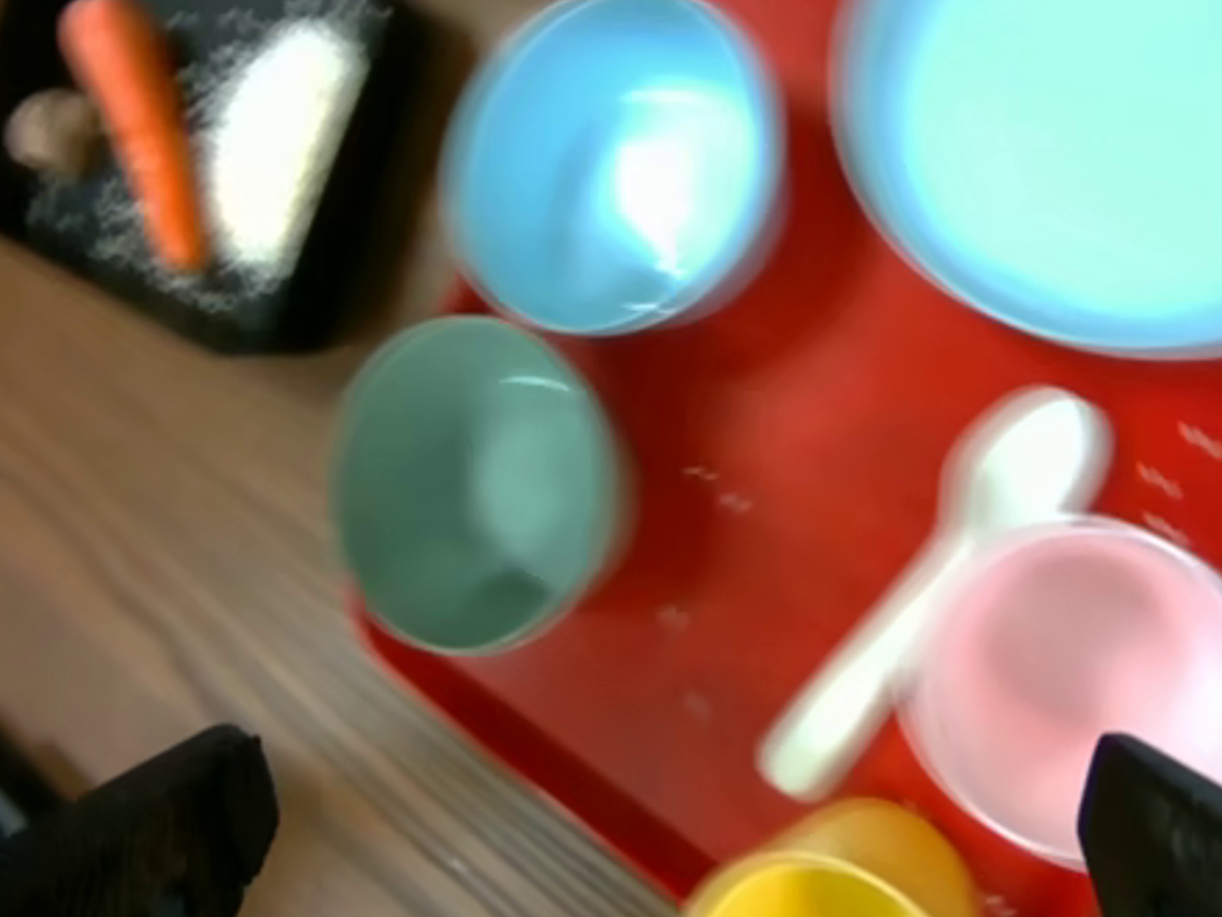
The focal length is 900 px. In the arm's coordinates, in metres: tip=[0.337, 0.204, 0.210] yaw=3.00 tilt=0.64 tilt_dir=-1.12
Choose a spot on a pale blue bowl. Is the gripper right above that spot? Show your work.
Pale blue bowl: pixel (611, 150)
Where the gripper would land: (917, 608)
Offset right in the image ~ -0.112 m
Offset up in the image ~ 0.171 m
Image right, in the arm's axes = (cos(yaw), sin(yaw)) = (cos(3.00), sin(3.00)) = (-0.990, 0.141)
Image up, in the arm's axes = (-sin(yaw), cos(yaw)) = (-0.141, -0.990)
Move = offset right * image right + offset up * image up = -0.112 * (-0.990, 0.141) + 0.171 * (-0.141, -0.990) = (0.087, -0.185) m
Target = tip + move = (0.337, 0.204) + (0.087, -0.185) = (0.424, 0.019) m
Length of the move = sqrt(0.087**2 + (-0.185)**2) = 0.204 m
Lined up (within 0.02 m)? 0.204 >= 0.02, so no
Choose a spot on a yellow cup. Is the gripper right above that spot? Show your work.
Yellow cup: pixel (857, 846)
Where the gripper would land: (917, 608)
Offset right in the image ~ -0.010 m
Offset up in the image ~ -0.059 m
Image right, in the arm's axes = (cos(yaw), sin(yaw)) = (cos(3.00), sin(3.00)) = (-0.990, 0.141)
Image up, in the arm's axes = (-sin(yaw), cos(yaw)) = (-0.141, -0.990)
Move = offset right * image right + offset up * image up = -0.010 * (-0.990, 0.141) + (-0.059) * (-0.141, -0.990) = (0.018, 0.057) m
Target = tip + move = (0.337, 0.204) + (0.018, 0.057) = (0.355, 0.261) m
Length of the move = sqrt(0.018**2 + 0.057**2) = 0.060 m
Lined up (within 0.02 m)? 0.060 >= 0.02, so no
